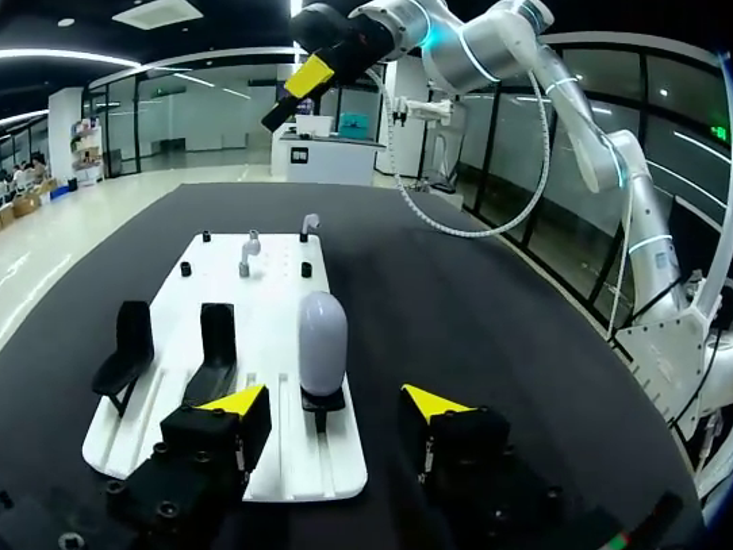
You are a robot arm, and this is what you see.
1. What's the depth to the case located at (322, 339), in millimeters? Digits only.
119
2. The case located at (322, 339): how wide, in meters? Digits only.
0.021
